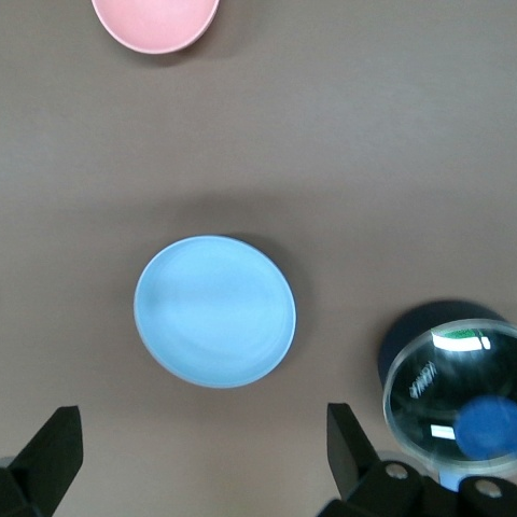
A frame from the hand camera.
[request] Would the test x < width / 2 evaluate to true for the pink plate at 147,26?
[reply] yes
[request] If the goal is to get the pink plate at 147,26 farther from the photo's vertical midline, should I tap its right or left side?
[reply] right
